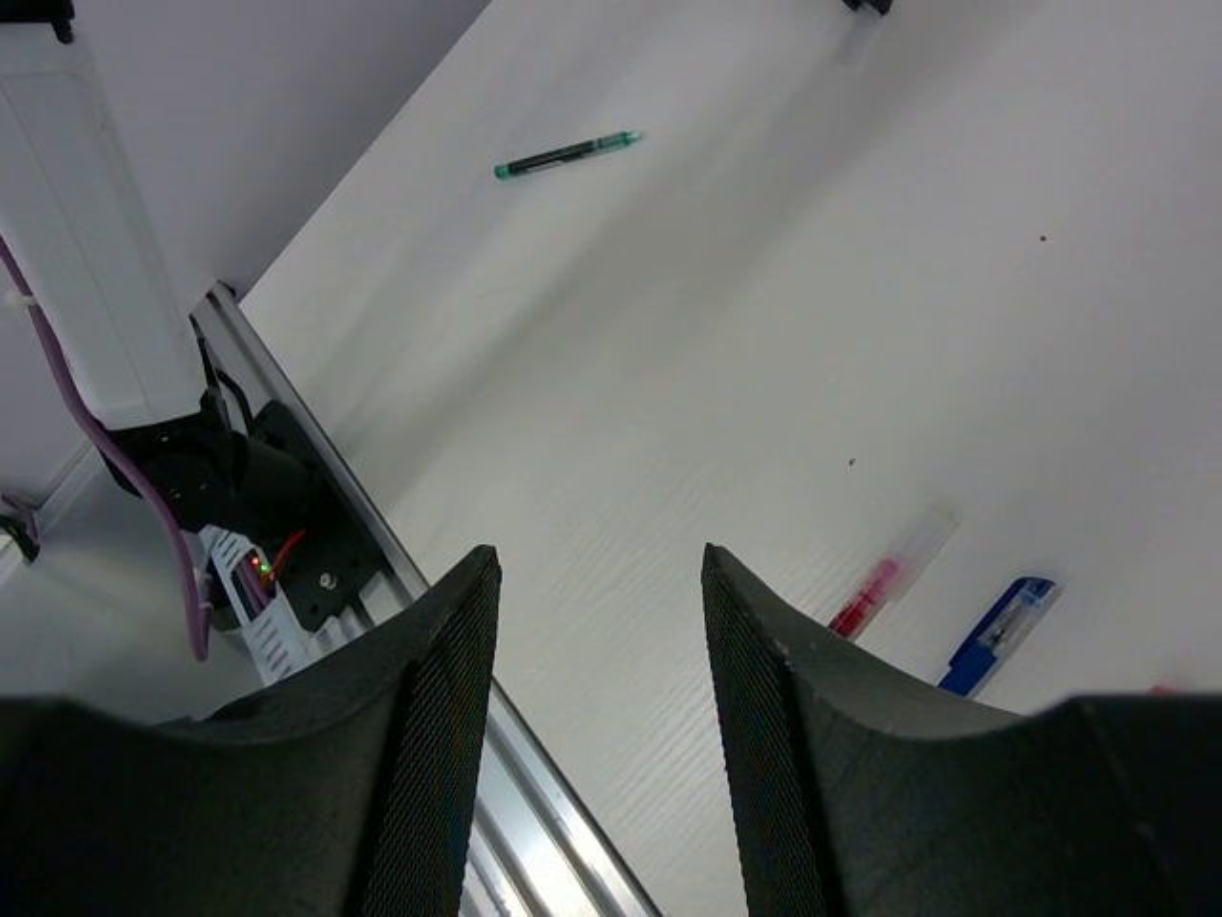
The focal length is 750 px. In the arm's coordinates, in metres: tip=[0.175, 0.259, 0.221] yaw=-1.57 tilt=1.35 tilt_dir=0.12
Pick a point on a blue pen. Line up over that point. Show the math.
Blue pen: pixel (1016, 612)
Where the gripper would land: (835, 698)
Gap right in the picture ~ 0.076 m
Gap up in the picture ~ 0.027 m
Picture right, in the arm's axes = (cos(yaw), sin(yaw)) = (cos(-1.57), sin(-1.57)) = (0.001, -1.000)
Picture up, in the arm's axes = (-sin(yaw), cos(yaw)) = (1.000, 0.001)
Move = gap right * picture right + gap up * picture up = 0.076 * (0.001, -1.000) + 0.027 * (1.000, 0.001) = (0.027, -0.076) m
New position = tip + move = (0.175, 0.259) + (0.027, -0.076) = (0.202, 0.183) m
Distance to move = sqrt(0.027**2 + (-0.076)**2) = 0.081 m
Lined up before the move (within 0.02 m)? 0.081 >= 0.02, so no
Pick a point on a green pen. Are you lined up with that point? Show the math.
Green pen: pixel (625, 138)
Where the gripper would land: (835, 698)
Gap right in the picture ~ -0.087 m
Gap up in the picture ~ 0.370 m
Picture right, in the arm's axes = (cos(yaw), sin(yaw)) = (cos(-1.57), sin(-1.57)) = (0.001, -1.000)
Picture up, in the arm's axes = (-sin(yaw), cos(yaw)) = (1.000, 0.001)
Move = gap right * picture right + gap up * picture up = -0.087 * (0.001, -1.000) + 0.370 * (1.000, 0.001) = (0.370, 0.087) m
New position = tip + move = (0.175, 0.259) + (0.370, 0.087) = (0.545, 0.346) m
Distance to move = sqrt(0.370**2 + 0.087**2) = 0.380 m
Lined up (within 0.02 m)? 0.380 >= 0.02, so no
